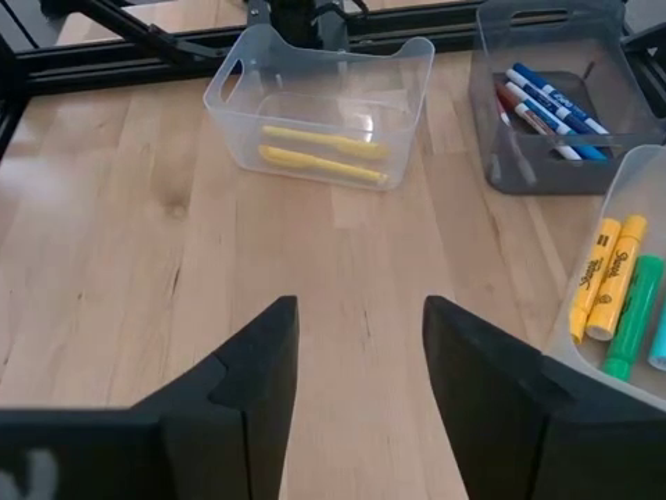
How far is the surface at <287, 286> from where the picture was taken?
About 38.8 centimetres
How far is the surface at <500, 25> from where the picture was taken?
About 48.0 centimetres
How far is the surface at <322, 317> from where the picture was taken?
About 37.1 centimetres
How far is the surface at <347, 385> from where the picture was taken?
About 33.9 centimetres
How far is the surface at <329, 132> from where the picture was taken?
About 39.9 centimetres
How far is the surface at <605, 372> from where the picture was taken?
About 32.2 centimetres
